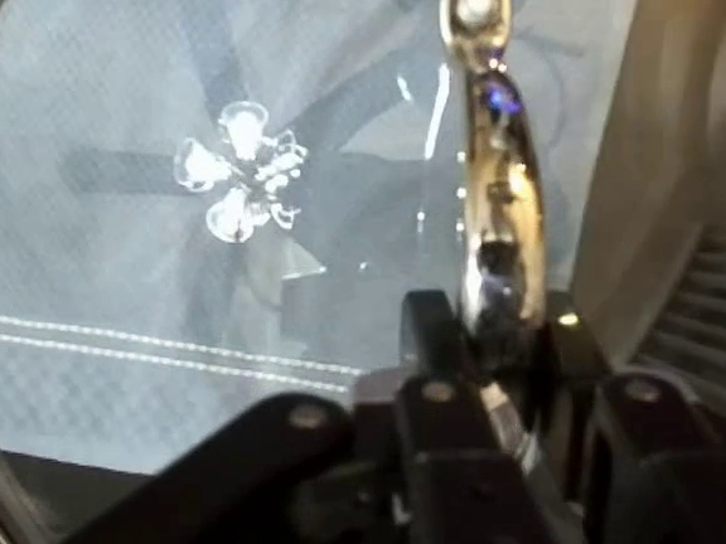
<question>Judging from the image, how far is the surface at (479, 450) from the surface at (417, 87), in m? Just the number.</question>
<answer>0.292</answer>
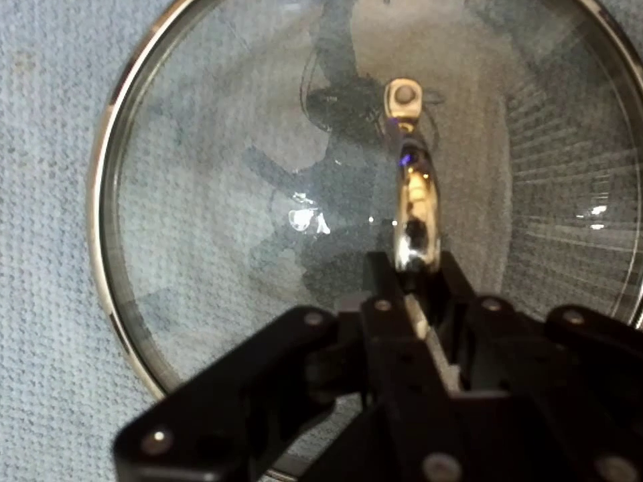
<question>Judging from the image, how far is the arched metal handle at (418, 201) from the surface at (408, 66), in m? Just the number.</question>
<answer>0.081</answer>
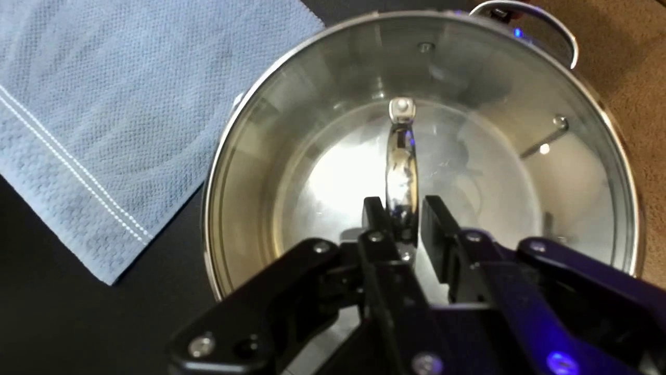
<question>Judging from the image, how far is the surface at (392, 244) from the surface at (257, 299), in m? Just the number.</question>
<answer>0.049</answer>
